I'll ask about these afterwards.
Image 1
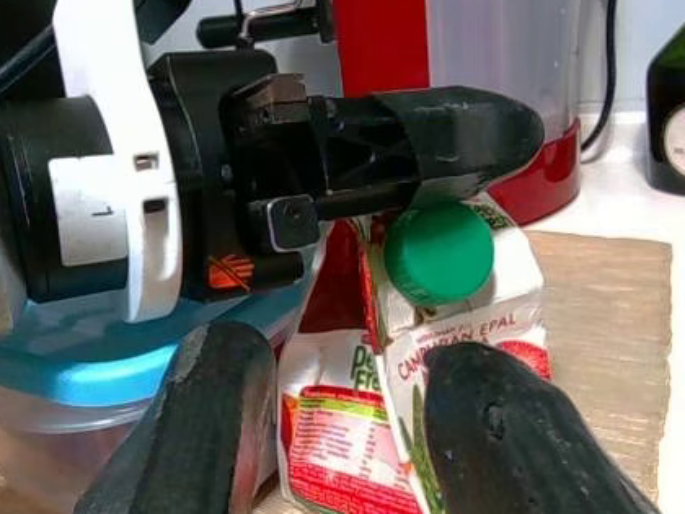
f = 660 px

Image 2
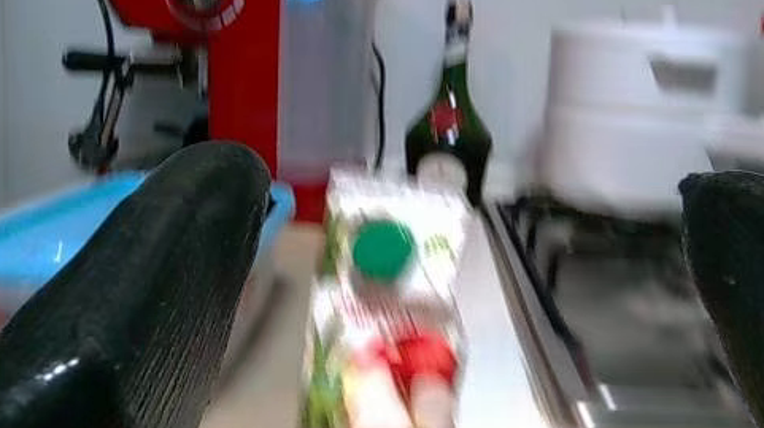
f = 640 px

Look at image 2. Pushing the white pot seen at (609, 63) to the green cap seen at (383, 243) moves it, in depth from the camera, closer
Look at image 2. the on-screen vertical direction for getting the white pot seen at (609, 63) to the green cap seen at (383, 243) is down
